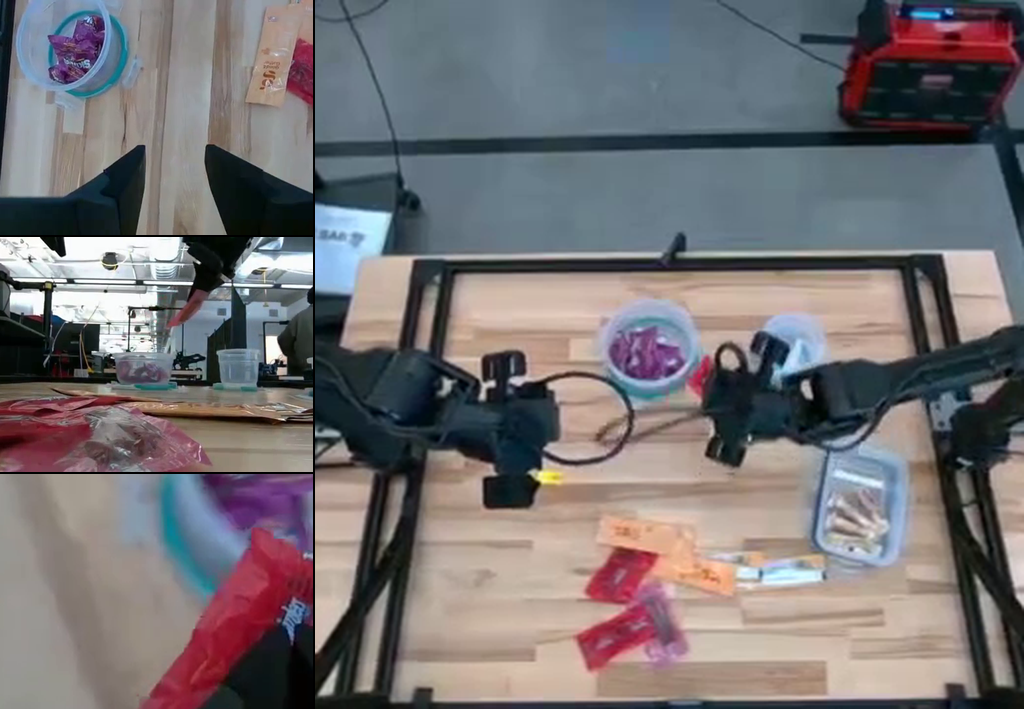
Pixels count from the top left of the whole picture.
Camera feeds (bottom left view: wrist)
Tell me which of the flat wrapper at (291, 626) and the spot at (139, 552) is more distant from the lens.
the spot at (139, 552)

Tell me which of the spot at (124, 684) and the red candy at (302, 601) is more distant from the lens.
the spot at (124, 684)

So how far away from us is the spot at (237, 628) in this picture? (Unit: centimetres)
10.9 cm

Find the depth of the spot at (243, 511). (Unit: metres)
0.256 m

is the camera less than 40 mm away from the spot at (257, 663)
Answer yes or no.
no

